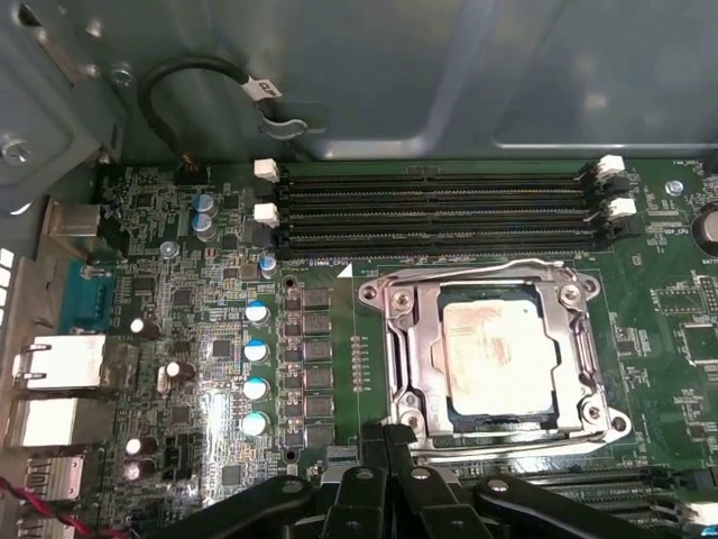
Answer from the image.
Let me check the distance from the surface at column 100, row 273 to the surface at column 256, row 199.
1. 105 millimeters 2. 69 millimeters

2

checking depth order, the surface at column 256, row 199 or the surface at column 405, row 76 nearer the camera?
1. the surface at column 405, row 76 2. the surface at column 256, row 199

1

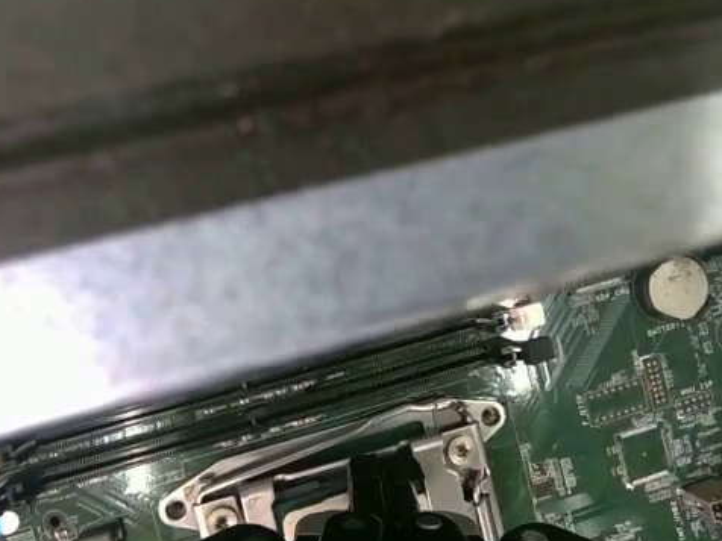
Let me check the distance from the surface at column 527, row 309 to the surface at column 483, row 469.
1. 16 millimeters 2. 28 millimeters 3. 49 millimeters

3

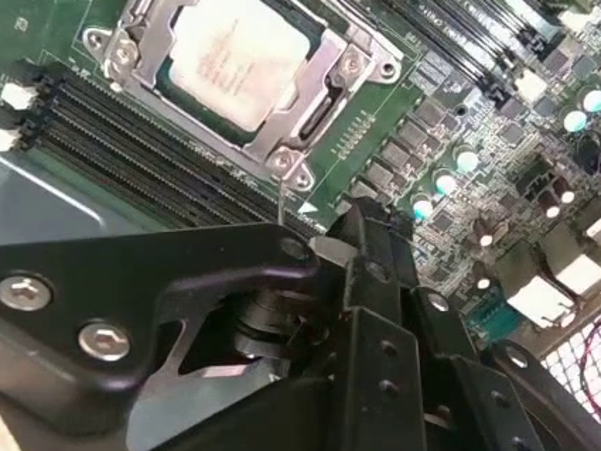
Let me check the distance from the surface at column 200, row 9 to the surface at column 398, row 181.
1. 52 millimeters 2. 185 millimeters 3. 98 millimeters

3

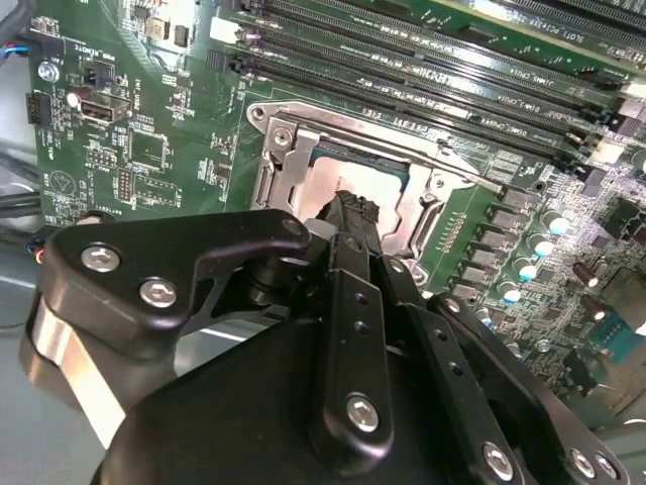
Let me check the distance from the surface at column 474, row 427 to the surface at column 365, row 263.
1. 33 millimeters 2. 54 millimeters

2

